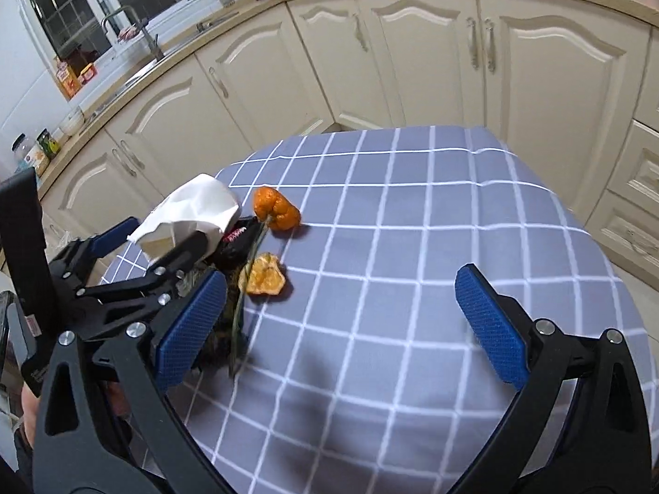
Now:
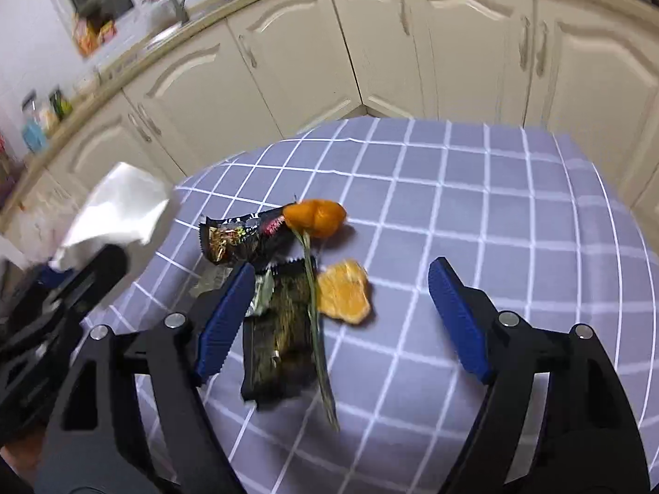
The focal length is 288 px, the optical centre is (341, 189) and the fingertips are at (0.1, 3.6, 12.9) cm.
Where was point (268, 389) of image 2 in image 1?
[203, 357]
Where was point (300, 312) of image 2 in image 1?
[230, 294]
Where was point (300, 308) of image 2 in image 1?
[231, 291]
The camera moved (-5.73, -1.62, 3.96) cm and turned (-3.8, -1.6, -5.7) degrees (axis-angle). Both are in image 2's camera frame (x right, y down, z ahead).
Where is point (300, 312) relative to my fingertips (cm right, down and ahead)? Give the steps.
Same point in image 1: (230, 294)
Lens distortion: too large to triangulate
Estimated depth: about 15.3 cm
Right of the camera: about -2.3 cm
Down from the camera: about 7.1 cm
Offset = (right, down, depth) - fingertips = (-2.3, 7.1, 15.3) - (0.1, 3.6, 12.9) = (-2.4, 3.5, 2.4) cm
Would the fingertips close on that exact spot? no
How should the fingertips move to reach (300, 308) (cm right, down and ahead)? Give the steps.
Same point in image 1: (231, 291)
Lens distortion: too large to triangulate
Estimated depth: about 15.5 cm
Right of the camera: about -2.3 cm
Down from the camera: about 6.9 cm
Offset = (right, down, depth) - fingertips = (-2.3, 6.9, 15.5) - (0.1, 3.6, 12.9) = (-2.4, 3.3, 2.6) cm
Would the fingertips close on that exact spot? no
